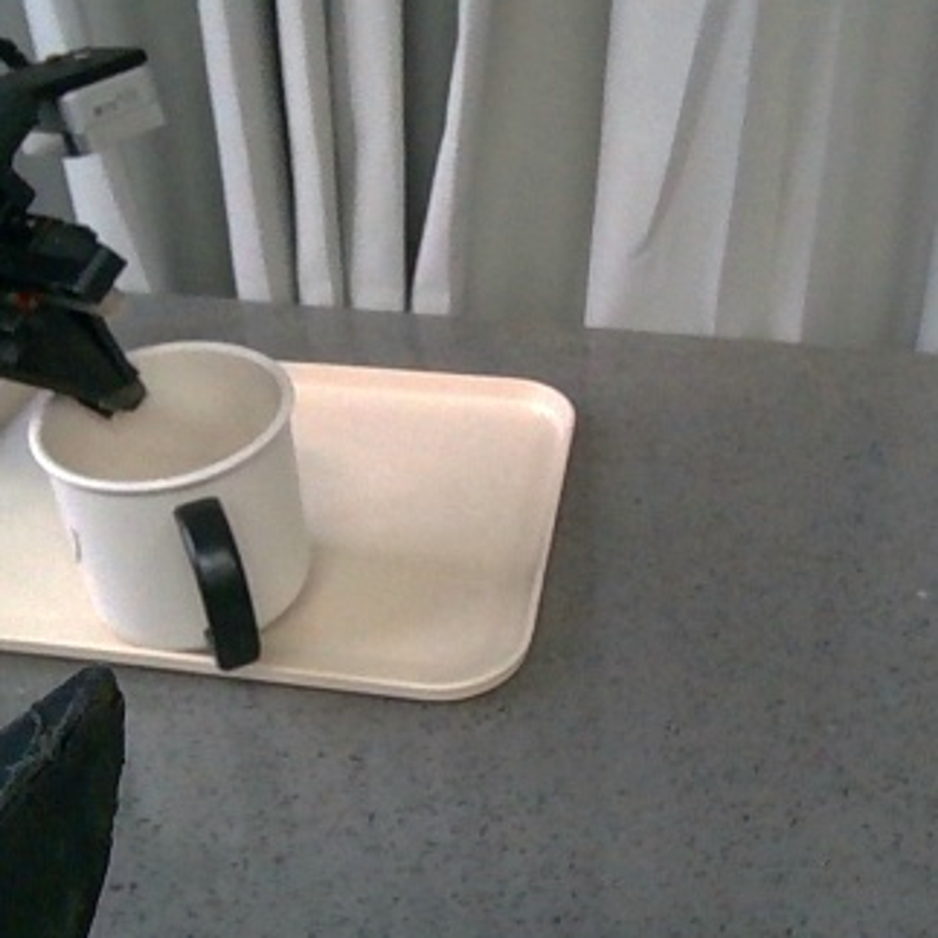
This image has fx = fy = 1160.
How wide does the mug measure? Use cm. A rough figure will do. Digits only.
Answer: 9
